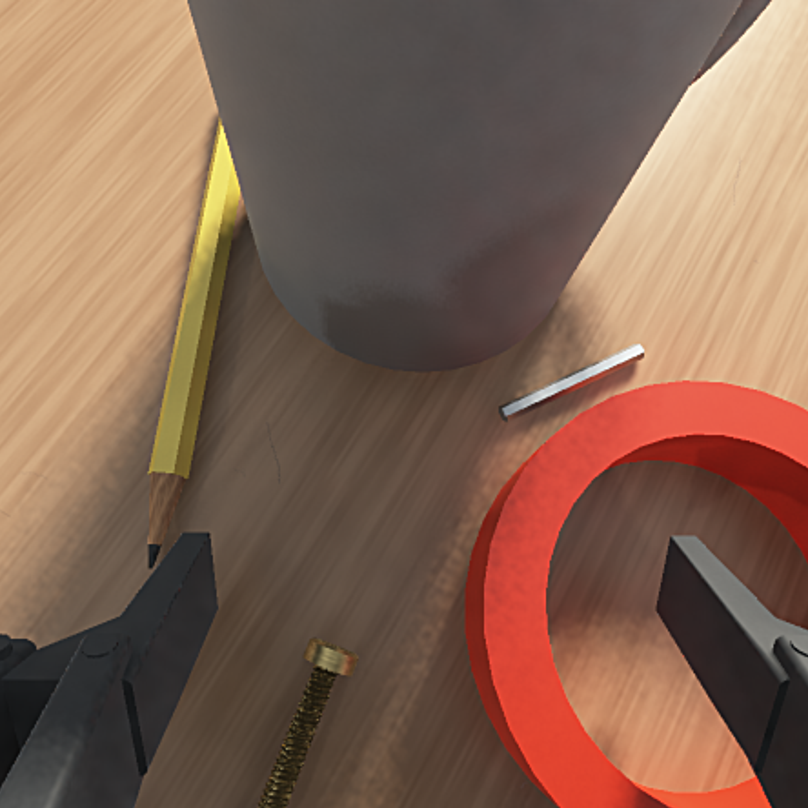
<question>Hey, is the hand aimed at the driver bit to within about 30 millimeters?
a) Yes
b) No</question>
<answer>b)</answer>
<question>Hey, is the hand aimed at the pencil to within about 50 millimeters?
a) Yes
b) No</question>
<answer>b)</answer>
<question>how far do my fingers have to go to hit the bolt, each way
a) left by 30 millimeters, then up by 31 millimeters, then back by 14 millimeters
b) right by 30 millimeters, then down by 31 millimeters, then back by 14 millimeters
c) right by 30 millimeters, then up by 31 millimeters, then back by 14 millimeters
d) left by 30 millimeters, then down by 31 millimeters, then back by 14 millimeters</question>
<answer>d)</answer>
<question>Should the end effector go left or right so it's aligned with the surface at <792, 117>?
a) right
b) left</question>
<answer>a)</answer>
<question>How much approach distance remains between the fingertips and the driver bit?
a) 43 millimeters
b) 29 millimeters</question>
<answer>a)</answer>
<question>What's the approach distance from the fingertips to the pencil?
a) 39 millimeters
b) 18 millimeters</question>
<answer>a)</answer>
